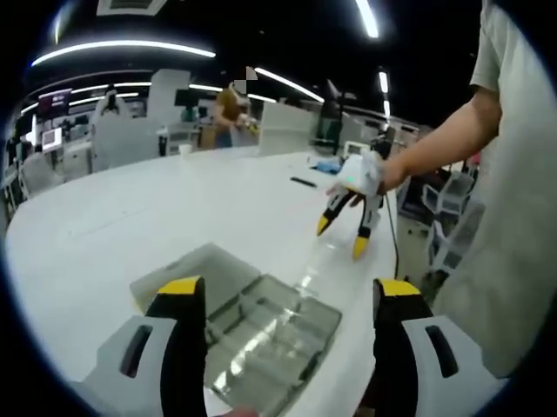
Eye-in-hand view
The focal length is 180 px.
Of pixel (263, 85) and pixel (261, 262), nearest the camera position is pixel (261, 262).
For pixel (149, 101) versus pixel (266, 91), closer to the camera is pixel (149, 101).
Of the pair pixel (147, 115) and pixel (179, 326), the one farther out is pixel (147, 115).
